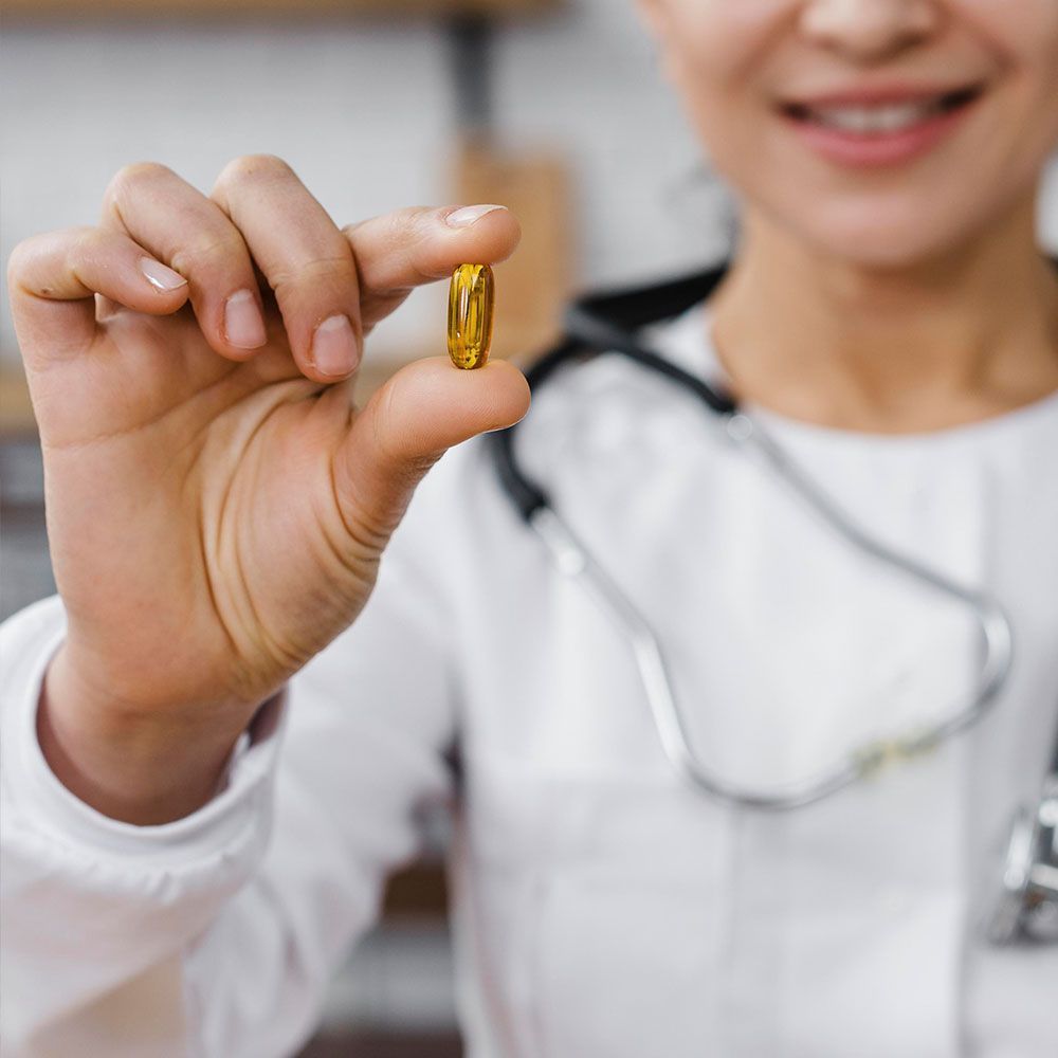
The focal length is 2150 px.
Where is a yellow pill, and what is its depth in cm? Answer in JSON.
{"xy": [471, 315], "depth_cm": 44.9}
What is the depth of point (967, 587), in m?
0.654
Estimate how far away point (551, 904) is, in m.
0.659
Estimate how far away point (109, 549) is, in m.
0.484
